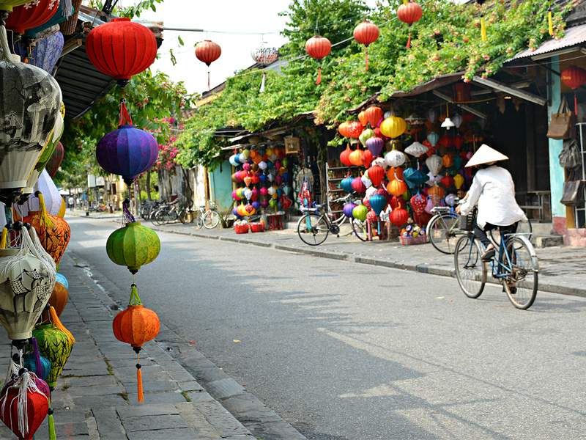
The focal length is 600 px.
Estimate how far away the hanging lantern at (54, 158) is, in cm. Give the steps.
Endpoints: (60, 141), (51, 178)
Actual span ≈ 32.8 cm
Span in the image = √((60 − 51)² + (178 − 141)²) = 38 px
Depth = focal length × actual span ÷ span in the image = 600 × 32.8 ÷ 38 = 517.9 cm
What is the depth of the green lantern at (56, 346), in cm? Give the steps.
Endpoints: (48, 304), (52, 388)
Actual span ≈ 40.6 cm
Span in the image = √((52 − 48)² + (388 − 304)²) = 84 px
Depth = focal length × actual span ÷ span in the image = 600 × 40.6 ÷ 84 = 290.0 cm
